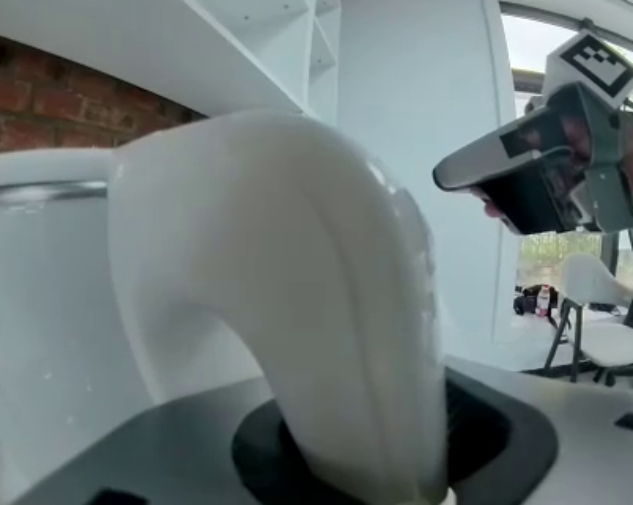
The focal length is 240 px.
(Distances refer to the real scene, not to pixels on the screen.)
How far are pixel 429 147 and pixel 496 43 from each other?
2.572 feet

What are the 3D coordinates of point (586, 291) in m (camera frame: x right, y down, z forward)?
(1.297, 0.243, 0.685)

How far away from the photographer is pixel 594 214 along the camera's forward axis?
8.9 cm

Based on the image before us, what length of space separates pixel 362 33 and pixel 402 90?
43.8 centimetres

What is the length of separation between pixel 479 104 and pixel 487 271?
0.87m

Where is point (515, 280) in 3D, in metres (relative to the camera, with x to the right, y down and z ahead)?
(0.992, 0.171, 0.927)

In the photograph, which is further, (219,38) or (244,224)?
(219,38)

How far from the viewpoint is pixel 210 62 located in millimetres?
341

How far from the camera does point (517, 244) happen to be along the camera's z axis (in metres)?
0.90

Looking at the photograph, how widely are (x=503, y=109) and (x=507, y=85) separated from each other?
0.15 m

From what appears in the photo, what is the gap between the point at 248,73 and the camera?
383mm

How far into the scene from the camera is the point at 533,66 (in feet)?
2.87

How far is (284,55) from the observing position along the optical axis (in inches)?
21.38

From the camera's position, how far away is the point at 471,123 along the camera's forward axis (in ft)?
2.91

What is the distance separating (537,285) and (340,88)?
1.58 m

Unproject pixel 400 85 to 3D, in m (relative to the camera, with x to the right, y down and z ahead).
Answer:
(0.376, -0.843, 0.969)

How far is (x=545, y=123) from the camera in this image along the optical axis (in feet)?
0.33

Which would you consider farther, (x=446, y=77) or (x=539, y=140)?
(x=446, y=77)

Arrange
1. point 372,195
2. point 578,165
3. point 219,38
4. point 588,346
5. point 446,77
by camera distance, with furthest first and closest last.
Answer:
point 446,77 > point 588,346 > point 219,38 > point 578,165 > point 372,195

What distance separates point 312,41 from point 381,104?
510 millimetres

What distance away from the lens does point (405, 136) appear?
1001mm

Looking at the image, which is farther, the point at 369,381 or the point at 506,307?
the point at 506,307

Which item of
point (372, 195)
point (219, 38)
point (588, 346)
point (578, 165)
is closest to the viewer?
point (372, 195)
